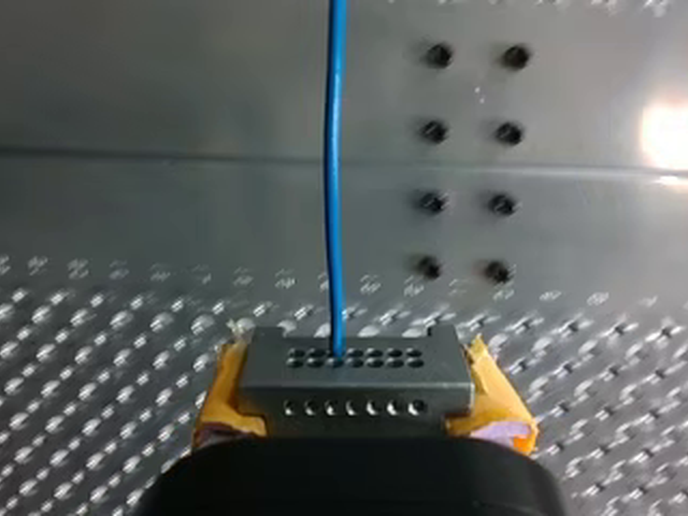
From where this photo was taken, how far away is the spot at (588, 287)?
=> 28.3cm
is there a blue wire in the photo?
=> yes, there is
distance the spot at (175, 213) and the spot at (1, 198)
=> 8.4cm
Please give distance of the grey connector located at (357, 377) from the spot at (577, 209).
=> 19.2cm
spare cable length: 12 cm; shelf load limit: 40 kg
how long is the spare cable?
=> 12 cm
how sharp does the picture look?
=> a bit soft and blurry
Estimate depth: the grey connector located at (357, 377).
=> 11.5cm
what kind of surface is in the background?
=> shiny grey metal with a bumpy texture
